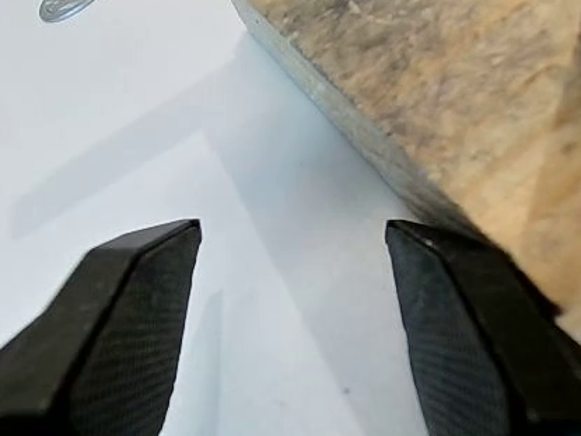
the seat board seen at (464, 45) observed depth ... 9 cm
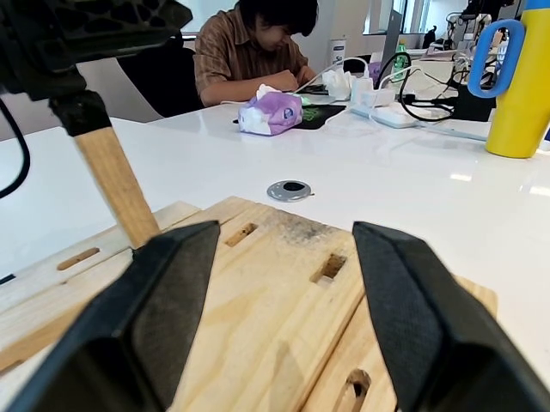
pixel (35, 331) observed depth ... 16 cm
